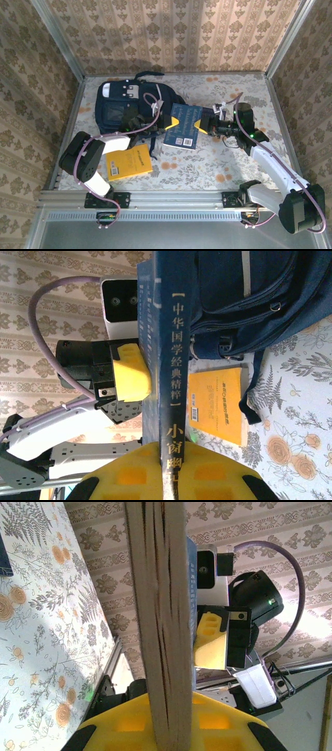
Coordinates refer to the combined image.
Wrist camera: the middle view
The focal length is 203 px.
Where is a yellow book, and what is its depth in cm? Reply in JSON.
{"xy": [218, 404], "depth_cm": 42.7}
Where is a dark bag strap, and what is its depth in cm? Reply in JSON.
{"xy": [251, 415], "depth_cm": 34.2}
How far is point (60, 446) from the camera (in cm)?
42.6
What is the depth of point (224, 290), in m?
0.293
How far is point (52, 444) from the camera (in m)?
0.349
